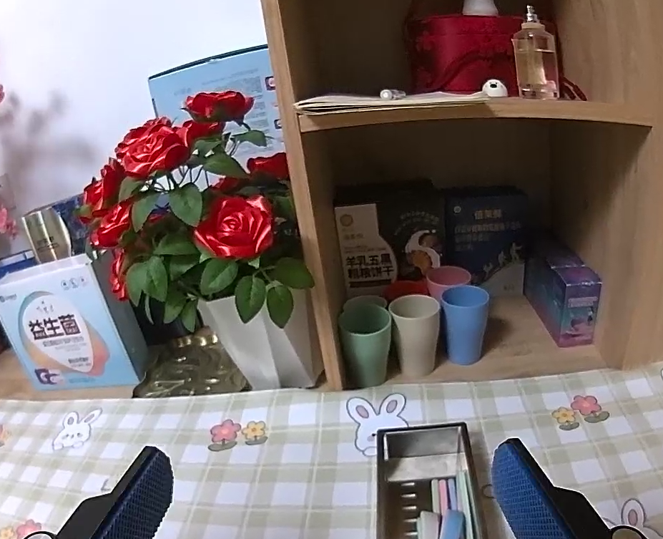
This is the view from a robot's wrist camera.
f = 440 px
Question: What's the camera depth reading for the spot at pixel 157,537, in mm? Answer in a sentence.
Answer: The camera is 378 millimetres from the spot at pixel 157,537.

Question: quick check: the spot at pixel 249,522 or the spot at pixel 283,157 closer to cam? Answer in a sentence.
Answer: The spot at pixel 249,522 is nearer.

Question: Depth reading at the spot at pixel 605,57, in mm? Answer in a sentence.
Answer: Its depth is about 466 millimetres.

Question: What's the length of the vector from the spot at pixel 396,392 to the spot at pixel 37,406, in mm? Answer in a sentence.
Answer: I'd say 615 millimetres.

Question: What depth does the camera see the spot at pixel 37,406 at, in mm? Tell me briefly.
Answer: About 627 millimetres from the camera.

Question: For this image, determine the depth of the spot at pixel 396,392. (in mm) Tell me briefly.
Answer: 546 millimetres from the camera.

